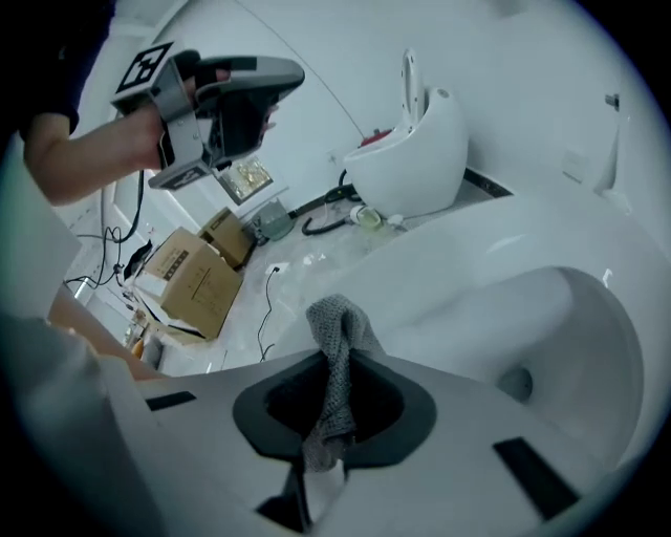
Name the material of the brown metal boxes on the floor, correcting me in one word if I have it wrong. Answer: Cardboard
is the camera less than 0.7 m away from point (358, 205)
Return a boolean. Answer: False
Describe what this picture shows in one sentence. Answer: A gripper holds a grey cloth beside a white bathtub in a bathroom with a toilet and cardboard boxes on the floor, while a person's arm with another handheld device reaches in from the upper left.
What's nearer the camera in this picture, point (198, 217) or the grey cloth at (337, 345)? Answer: grey cloth at (337, 345)
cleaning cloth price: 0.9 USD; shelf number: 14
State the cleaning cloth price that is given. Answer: The cleaning cloth price is 0.9 USD.
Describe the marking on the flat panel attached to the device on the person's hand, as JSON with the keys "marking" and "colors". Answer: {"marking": "square blocky fiducial-style tag", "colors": ["black", "white"]}
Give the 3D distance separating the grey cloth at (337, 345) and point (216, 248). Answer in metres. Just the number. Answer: 1.88
